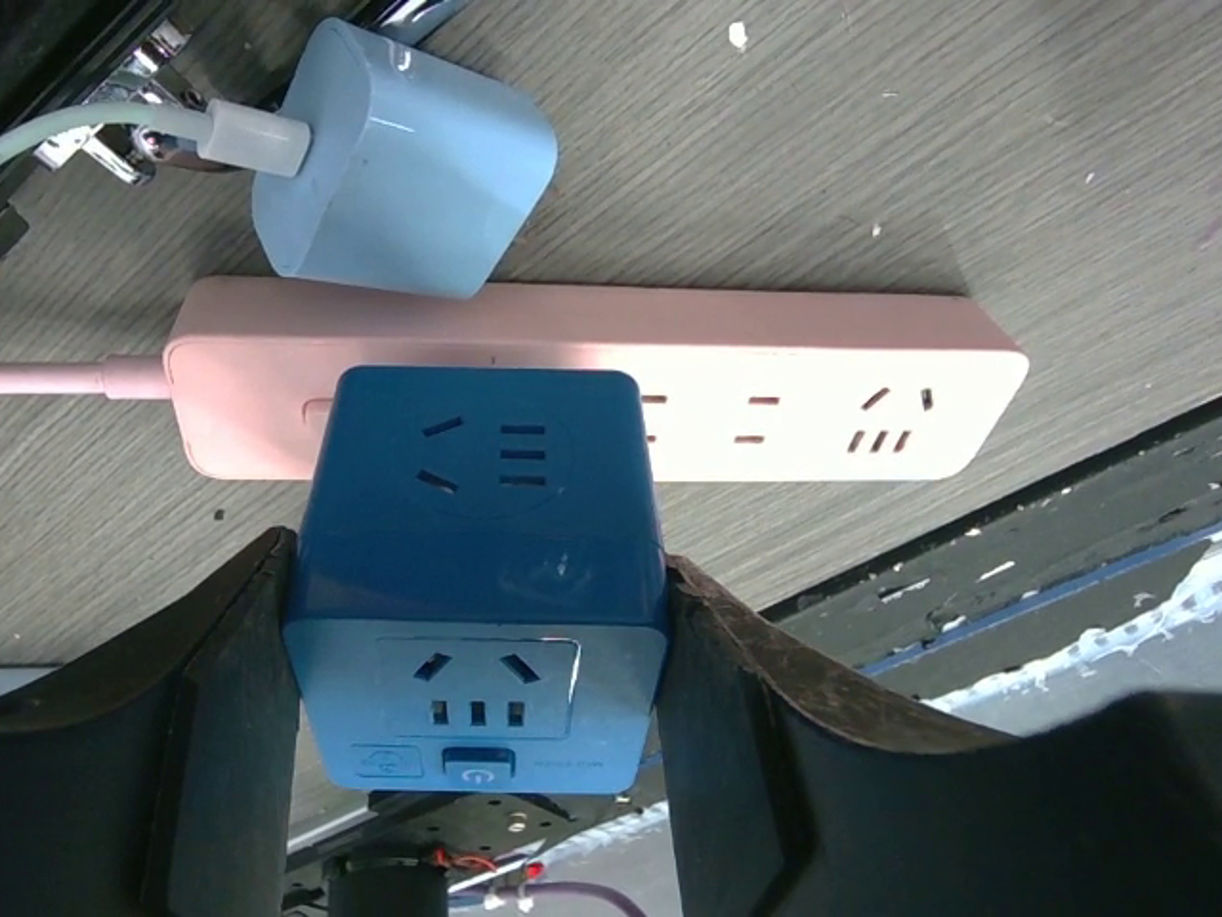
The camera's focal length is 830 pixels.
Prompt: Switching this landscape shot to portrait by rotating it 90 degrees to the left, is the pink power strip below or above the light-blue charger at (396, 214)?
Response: above

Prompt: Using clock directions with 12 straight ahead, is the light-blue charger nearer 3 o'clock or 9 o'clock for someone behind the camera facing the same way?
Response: 9 o'clock

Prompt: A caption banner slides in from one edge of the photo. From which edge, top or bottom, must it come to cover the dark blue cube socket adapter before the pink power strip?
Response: bottom

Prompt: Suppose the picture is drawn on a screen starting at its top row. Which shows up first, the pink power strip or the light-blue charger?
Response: the light-blue charger

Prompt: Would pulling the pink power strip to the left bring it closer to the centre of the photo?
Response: yes

